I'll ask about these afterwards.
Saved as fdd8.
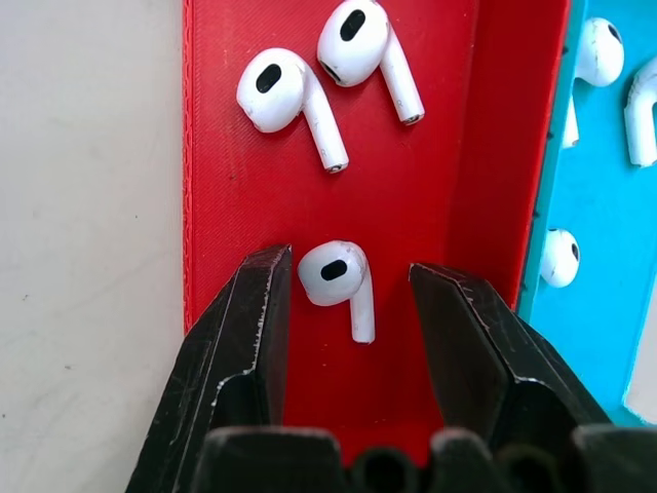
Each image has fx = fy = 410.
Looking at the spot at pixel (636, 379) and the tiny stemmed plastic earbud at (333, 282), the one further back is the spot at pixel (636, 379).
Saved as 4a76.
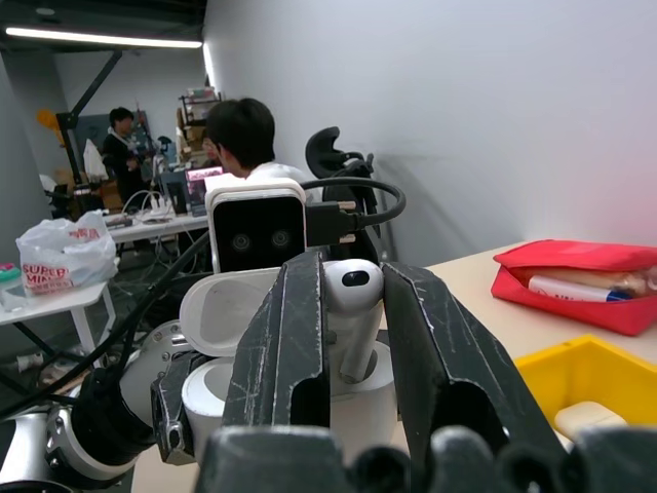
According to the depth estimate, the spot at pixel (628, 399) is 34.7 cm from the camera.
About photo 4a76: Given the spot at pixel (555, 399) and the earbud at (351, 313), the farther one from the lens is the spot at pixel (555, 399).
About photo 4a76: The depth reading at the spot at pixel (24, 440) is 24.9 cm.
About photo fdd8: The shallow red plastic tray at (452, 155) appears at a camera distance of 11.0 cm.
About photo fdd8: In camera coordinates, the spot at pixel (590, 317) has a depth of 13.5 cm.
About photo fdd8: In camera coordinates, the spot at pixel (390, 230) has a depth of 10.9 cm.
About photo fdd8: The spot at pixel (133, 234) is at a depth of 9.7 cm.
